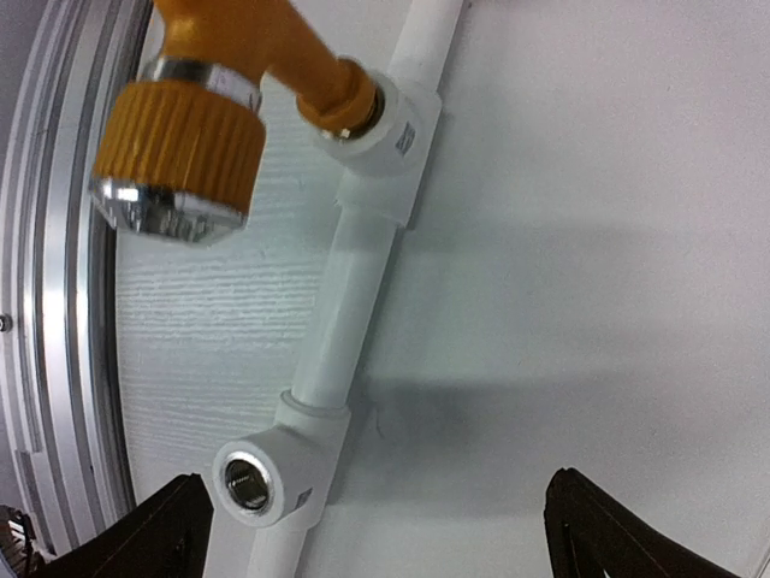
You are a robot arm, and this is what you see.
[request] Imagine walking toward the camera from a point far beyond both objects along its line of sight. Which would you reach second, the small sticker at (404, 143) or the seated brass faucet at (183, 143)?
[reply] the seated brass faucet
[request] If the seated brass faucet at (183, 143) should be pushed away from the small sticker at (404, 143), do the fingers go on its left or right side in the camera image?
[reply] right
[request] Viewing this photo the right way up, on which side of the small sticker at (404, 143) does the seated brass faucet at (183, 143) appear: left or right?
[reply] left
